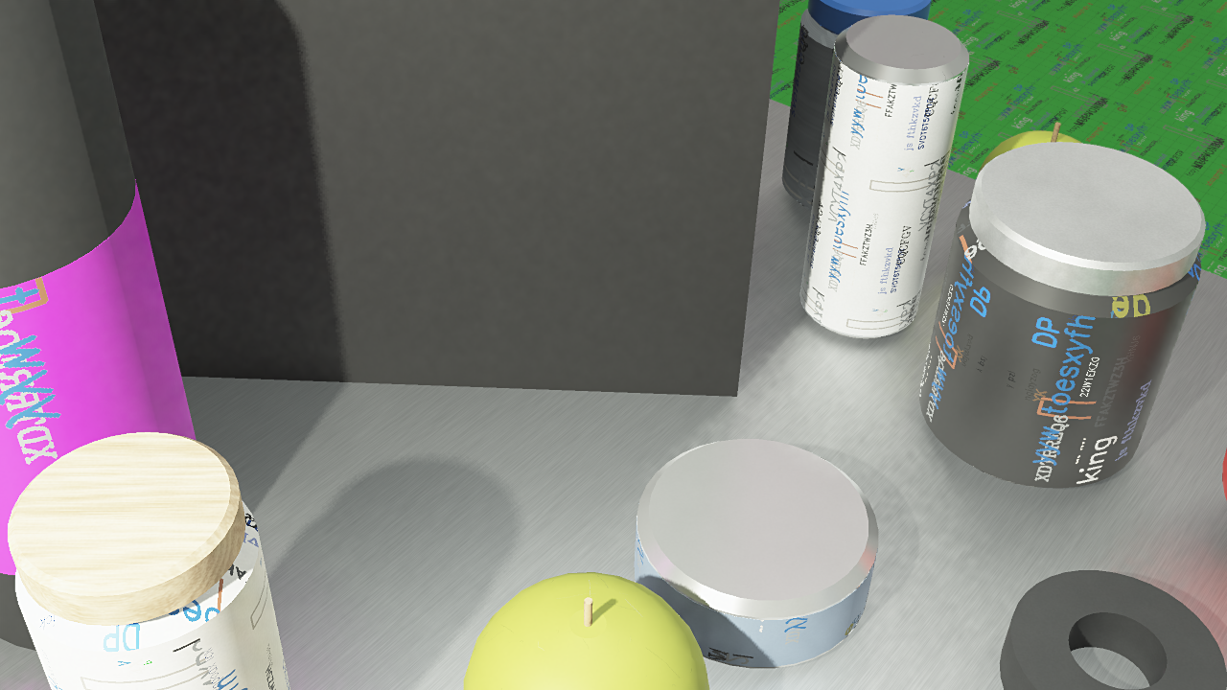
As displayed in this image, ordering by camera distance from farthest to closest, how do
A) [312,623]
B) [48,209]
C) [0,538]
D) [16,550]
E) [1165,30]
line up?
[1165,30] > [312,623] > [0,538] > [48,209] > [16,550]

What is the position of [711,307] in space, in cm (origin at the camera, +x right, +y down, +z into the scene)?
(3.9, -1.5, 56.0)

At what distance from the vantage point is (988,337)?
20.36 inches

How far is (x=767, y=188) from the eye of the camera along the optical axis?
0.71 metres

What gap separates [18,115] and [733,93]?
24.1 cm

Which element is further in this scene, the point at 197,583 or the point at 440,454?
the point at 440,454

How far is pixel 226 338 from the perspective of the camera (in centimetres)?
57.8

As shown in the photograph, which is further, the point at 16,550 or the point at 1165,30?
the point at 1165,30

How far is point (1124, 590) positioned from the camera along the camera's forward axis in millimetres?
489

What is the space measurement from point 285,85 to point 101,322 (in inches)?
5.02

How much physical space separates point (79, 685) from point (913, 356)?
0.38 meters

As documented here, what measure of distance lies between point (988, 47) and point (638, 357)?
188.0cm

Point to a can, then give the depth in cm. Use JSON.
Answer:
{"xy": [881, 172], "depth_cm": 56.2}

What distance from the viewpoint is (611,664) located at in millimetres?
400

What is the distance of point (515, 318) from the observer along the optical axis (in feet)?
1.86

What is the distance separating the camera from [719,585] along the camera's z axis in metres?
0.47

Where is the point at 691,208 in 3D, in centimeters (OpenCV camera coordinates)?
(3.0, -5.2, 53.0)

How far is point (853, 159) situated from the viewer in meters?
0.56
